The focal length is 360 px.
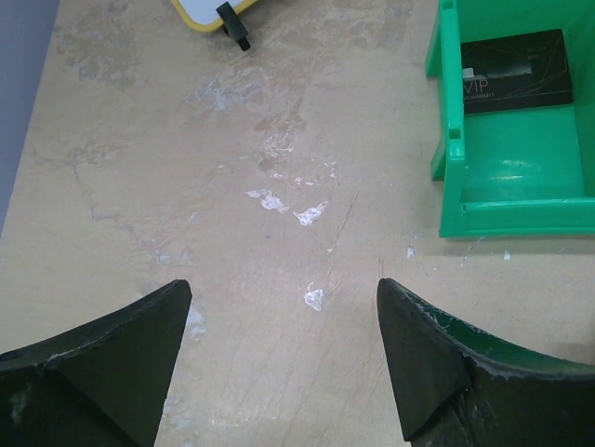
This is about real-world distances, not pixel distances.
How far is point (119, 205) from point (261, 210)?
0.146 meters

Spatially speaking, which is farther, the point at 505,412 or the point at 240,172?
the point at 240,172

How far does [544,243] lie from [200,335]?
0.284 m

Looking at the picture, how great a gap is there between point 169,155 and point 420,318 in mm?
309

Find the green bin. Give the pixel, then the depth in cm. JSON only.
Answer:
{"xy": [521, 168], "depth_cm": 27.9}

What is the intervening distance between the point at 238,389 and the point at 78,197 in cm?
24.6

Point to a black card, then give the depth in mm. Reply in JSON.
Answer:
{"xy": [516, 70], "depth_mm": 287}

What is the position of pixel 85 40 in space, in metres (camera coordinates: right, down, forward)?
(-0.239, -0.205, 0.395)

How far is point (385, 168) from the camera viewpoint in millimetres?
302

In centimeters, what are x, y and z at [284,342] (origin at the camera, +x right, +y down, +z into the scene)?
(-1.4, 9.4, 29.5)

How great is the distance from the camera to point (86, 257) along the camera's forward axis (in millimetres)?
347

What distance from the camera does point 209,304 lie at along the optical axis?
31.3 centimetres

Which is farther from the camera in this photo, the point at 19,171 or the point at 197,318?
the point at 19,171

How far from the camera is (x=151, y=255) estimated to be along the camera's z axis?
333mm

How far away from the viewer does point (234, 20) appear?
1.029 ft

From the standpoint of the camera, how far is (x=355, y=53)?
326mm

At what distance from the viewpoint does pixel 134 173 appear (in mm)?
352

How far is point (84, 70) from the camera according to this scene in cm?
38.8

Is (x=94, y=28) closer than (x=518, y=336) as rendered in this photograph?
No
